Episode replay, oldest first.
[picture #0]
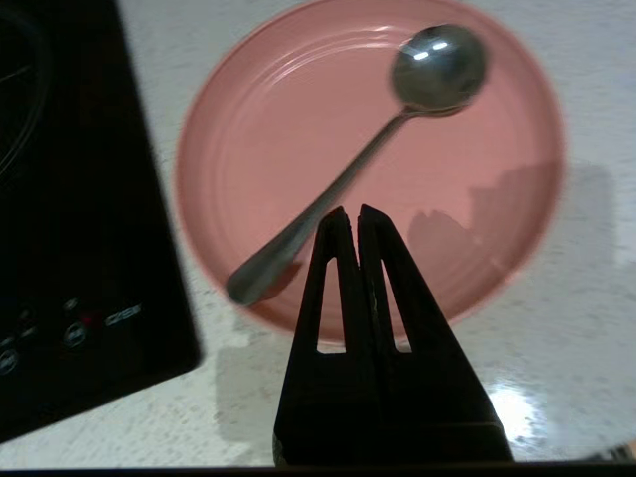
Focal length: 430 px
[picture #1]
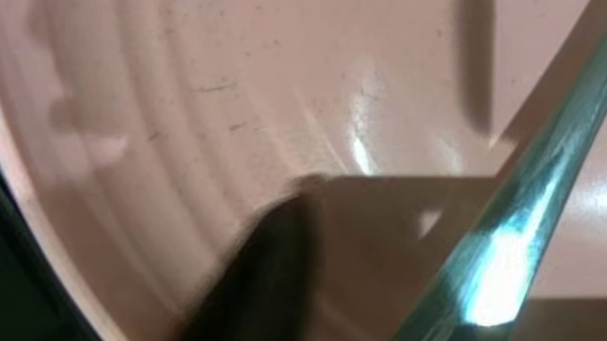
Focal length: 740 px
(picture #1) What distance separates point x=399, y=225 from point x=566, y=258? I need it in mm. 29
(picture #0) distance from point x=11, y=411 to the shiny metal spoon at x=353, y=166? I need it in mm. 233
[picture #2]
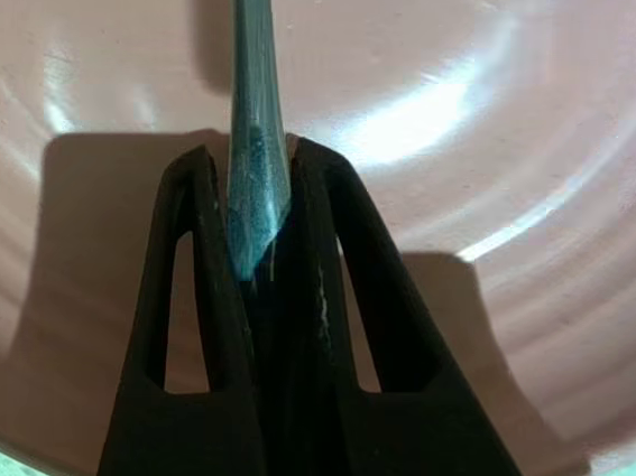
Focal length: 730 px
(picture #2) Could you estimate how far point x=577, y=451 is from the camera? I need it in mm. 128
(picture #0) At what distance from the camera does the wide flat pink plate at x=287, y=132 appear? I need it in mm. 251
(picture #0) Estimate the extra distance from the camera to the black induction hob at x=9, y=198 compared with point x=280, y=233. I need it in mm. 43
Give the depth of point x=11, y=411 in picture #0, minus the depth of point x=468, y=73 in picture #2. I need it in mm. 104
